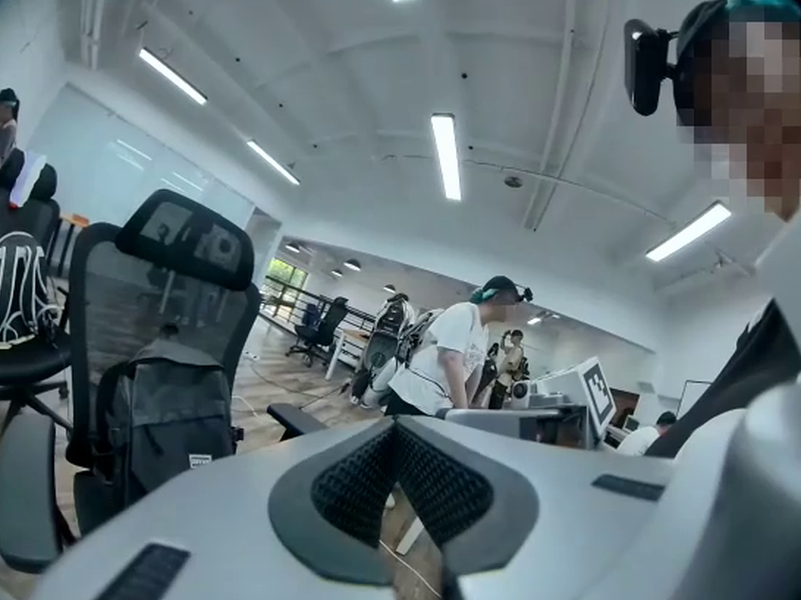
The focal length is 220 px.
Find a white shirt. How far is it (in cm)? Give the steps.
Position in the image: (421, 385)
Edge pixels: (412, 406), (477, 313)
Size in the image = sqrt((477 - 412)**2 + (406 - 313)**2) = 113 px
True size ~ 60.3 cm
Distance from the camera = focal length * true size / size in the image = 220 * 60.3 / 113 = 117.4 cm
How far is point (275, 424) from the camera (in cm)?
151.8
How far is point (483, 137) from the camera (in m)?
2.337
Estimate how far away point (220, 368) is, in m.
0.408
